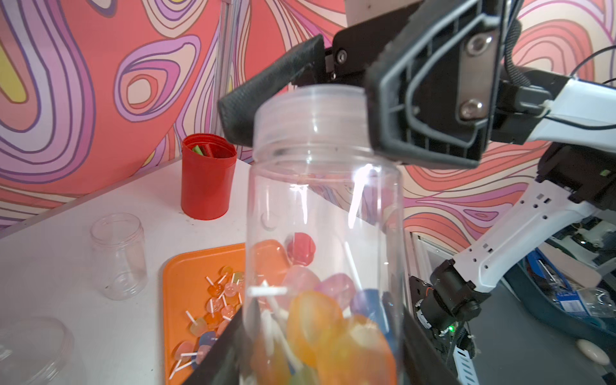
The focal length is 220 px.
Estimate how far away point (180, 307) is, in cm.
33.8
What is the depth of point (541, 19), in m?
0.474
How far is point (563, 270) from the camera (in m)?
0.627
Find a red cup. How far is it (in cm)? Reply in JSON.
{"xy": [208, 170], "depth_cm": 43.7}
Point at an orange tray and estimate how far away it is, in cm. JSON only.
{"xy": [189, 266], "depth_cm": 39.6}
